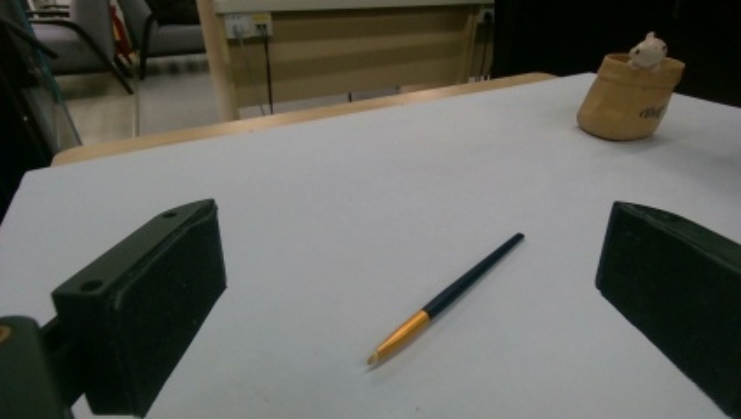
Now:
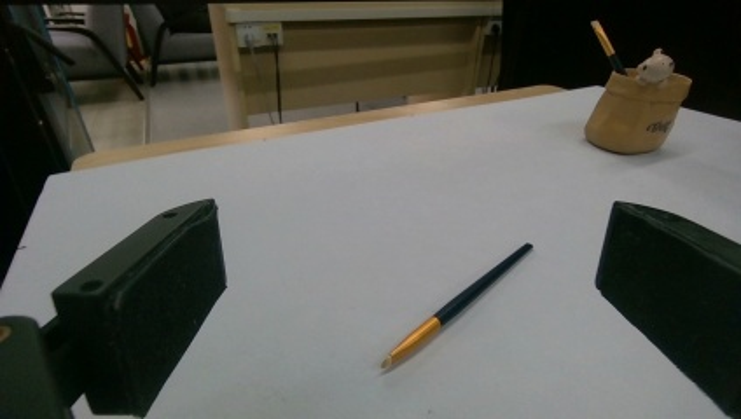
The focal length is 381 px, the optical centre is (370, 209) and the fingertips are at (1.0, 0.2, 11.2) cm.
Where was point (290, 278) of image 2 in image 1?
[279, 274]
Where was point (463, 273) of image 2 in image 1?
[453, 264]
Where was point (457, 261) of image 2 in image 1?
[447, 252]
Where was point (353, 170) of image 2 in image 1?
[343, 160]
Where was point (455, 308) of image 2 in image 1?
[444, 301]
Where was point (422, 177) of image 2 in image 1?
[413, 167]
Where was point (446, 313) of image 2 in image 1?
[435, 306]
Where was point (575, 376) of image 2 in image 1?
[568, 370]
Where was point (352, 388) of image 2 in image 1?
[337, 386]
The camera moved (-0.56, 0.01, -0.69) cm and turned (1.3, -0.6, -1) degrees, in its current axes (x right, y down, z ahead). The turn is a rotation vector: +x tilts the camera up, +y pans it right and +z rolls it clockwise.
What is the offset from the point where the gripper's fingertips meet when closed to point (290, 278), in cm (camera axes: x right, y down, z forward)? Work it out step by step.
In image 1: (279, 274)
Lens distortion: small
Without the rotation = (279, 274) rotated by (-1.3, 0.6, 1) degrees = (282, 281)
Disparity in x = 282 - 290 = -8 px, too small to triangulate
Depth by eye ≈ 24.0 cm
Right of the camera = (x - centre x) × depth / focal length = (290 - 370) × 24.0 / 381 = -5.0 cm
Down from the camera = (y - centre y) × depth / focal length = (278 - 209) × 24.0 / 381 = 4.3 cm
Offset = (right, down, depth) - fingertips = (-5.0, 4.3, 24.0) - (1.0, 0.2, 11.2) = (-6.0, 4.1, 12.8) cm
Would closing now pinch that exact spot? no
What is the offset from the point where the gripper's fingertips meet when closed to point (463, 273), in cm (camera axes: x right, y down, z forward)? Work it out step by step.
In image 1: (453, 264)
Lens distortion: small
Without the rotation = (453, 264) rotated by (-1.3, 0.6, 1) degrees = (456, 274)
Disparity in x = 456 - 463 = -7 px, too small to triangulate
Depth by eye ≈ 24.8 cm
Right of the camera = (x - centre x) × depth / focal length = (463 - 370) × 24.8 / 381 = 6.1 cm
Down from the camera = (y - centre y) × depth / focal length = (273 - 209) × 24.8 / 381 = 4.2 cm
Offset = (right, down, depth) - fingertips = (6.1, 4.2, 24.8) - (1.0, 0.2, 11.2) = (5.1, 4.0, 13.6) cm
Would closing now pinch that exact spot? no
